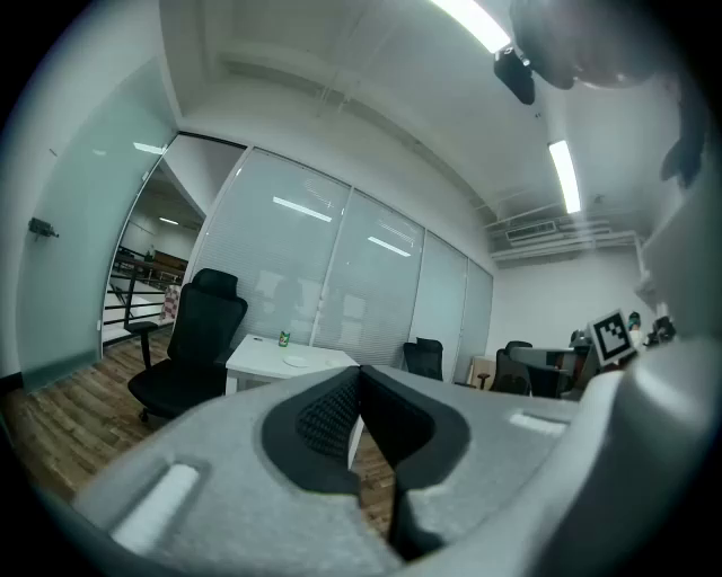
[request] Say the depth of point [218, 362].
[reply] Somewhere near 24.5 in.
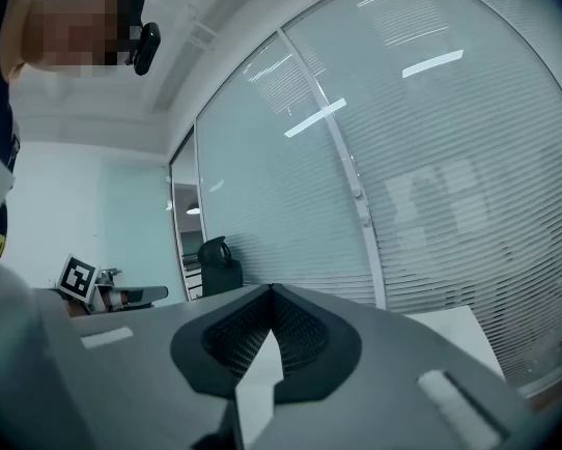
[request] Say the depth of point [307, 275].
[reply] Somewhere near 26.2 in.
